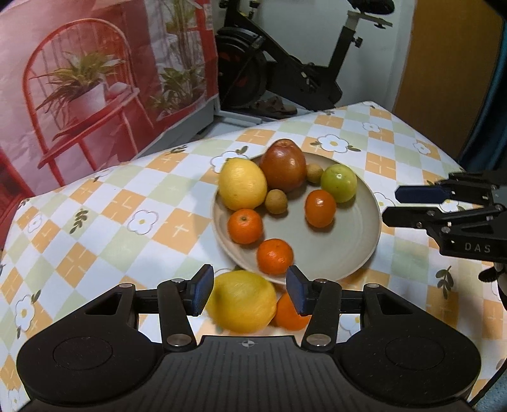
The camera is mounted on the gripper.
is the orange near (275, 255) over 0.085 m wide
Return a boolean.
=> false
gripper aperture needed for the yellow fruit near (241, 181)? Roughly is fine.
=> 0.05 m
camera to the yellow fruit near (241, 181) distance pls
Roughly is fine.
=> 0.25 m
Which would the camera see as farther away: the green fruit near (338, 179) or the orange near (275, 255)?
=> the green fruit
